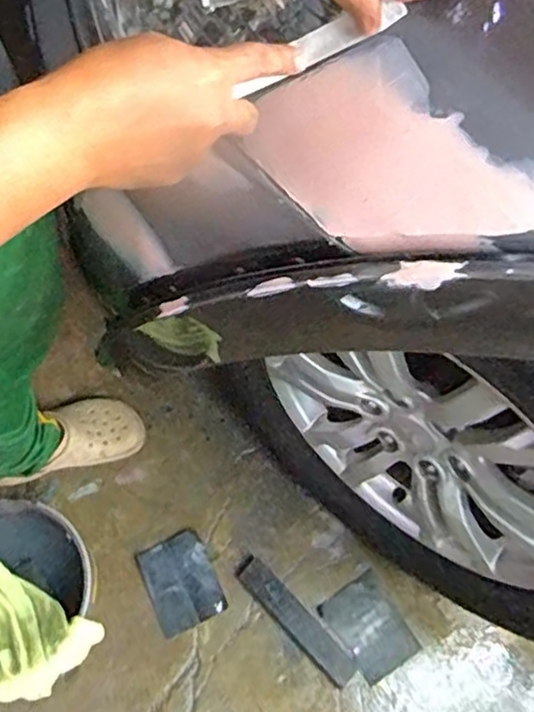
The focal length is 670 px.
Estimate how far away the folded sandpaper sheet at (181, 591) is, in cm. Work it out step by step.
Edge pixels: (162, 541), (198, 625)
True size ≈ 15.4 cm
Size in pixels = √((198 − 162)² + (625 − 541)²) = 91 px
Distance = focal length × true size ÷ size in pixels = 670 × 15.4 ÷ 91 = 113.4 cm
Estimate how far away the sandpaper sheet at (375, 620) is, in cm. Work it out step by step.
Edge pixels: (341, 588), (399, 667)
True size ≈ 16.5 cm
Size in pixels = √((399 − 341)² + (667 − 588)²) = 98 px
Distance = focal length × true size ÷ size in pixels = 670 × 16.5 ÷ 98 = 112.8 cm
